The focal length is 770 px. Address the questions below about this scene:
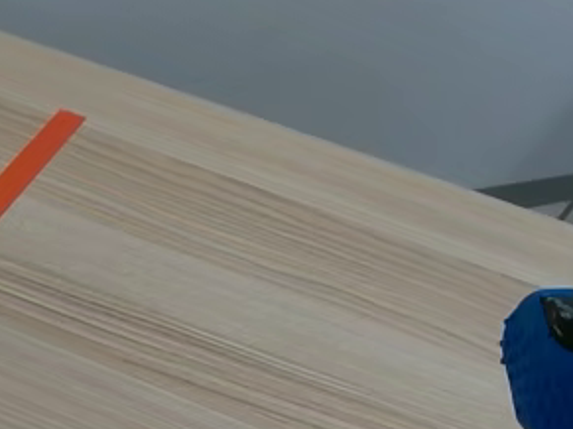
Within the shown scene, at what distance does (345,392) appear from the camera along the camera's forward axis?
40.5cm

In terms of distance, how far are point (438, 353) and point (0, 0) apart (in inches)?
29.99

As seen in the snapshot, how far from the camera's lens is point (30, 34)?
1002 millimetres

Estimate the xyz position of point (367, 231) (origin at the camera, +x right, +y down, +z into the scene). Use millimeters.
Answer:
(51, 11, 496)

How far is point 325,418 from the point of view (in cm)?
39.2

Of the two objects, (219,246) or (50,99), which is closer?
(219,246)

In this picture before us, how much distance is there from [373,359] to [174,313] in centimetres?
11.3

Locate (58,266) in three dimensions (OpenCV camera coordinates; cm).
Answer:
(-12.9, 3.0, 43.0)

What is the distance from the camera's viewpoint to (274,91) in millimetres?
1213

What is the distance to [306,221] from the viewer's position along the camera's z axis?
0.493 metres

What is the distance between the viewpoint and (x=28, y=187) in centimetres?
46.9

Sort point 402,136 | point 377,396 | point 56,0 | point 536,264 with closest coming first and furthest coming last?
point 377,396 → point 536,264 → point 56,0 → point 402,136

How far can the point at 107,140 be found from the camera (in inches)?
20.19

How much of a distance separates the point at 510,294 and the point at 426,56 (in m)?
0.851

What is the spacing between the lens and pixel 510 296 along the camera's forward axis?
47.9 centimetres

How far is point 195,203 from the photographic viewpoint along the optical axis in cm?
48.6

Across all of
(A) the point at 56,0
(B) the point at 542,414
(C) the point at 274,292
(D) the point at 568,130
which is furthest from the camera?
(D) the point at 568,130

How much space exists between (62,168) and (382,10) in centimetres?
78.5

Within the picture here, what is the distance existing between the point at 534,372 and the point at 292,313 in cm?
33.9

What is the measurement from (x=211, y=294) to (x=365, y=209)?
0.425ft

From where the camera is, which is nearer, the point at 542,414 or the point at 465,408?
the point at 542,414

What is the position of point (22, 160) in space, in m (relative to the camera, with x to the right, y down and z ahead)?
(-0.166, -0.034, 0.485)

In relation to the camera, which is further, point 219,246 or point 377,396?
point 219,246
